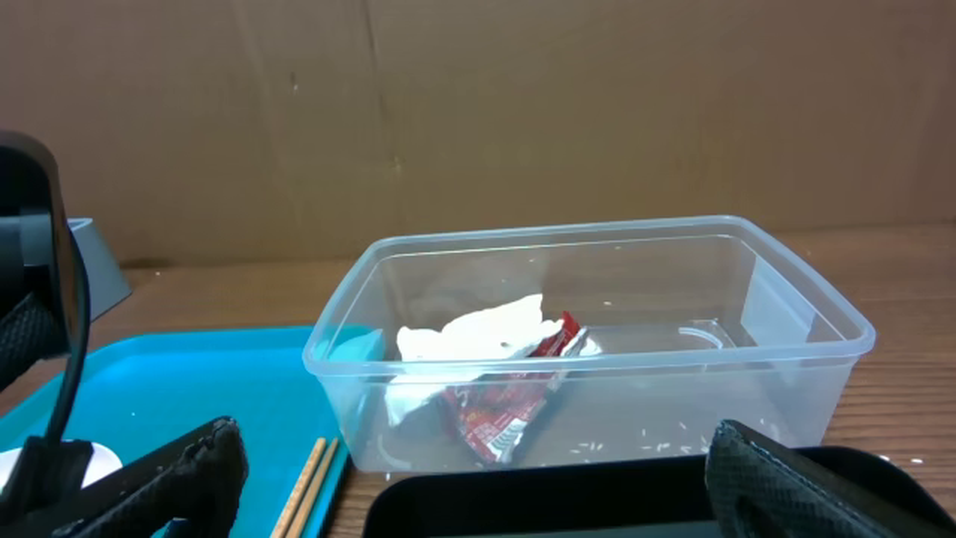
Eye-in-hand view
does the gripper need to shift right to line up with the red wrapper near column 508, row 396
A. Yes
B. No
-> A.
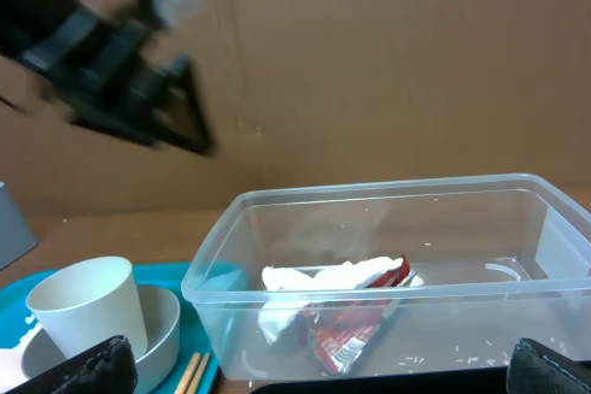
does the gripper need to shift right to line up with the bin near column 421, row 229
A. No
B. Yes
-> B.
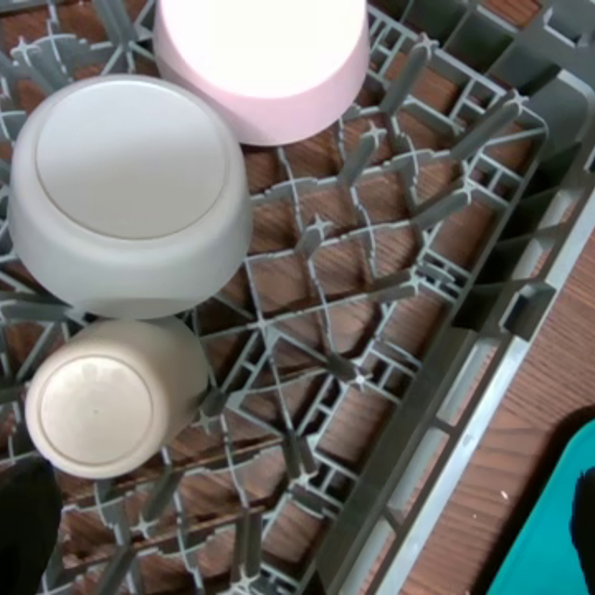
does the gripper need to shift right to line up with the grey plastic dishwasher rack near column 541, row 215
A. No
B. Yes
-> B.
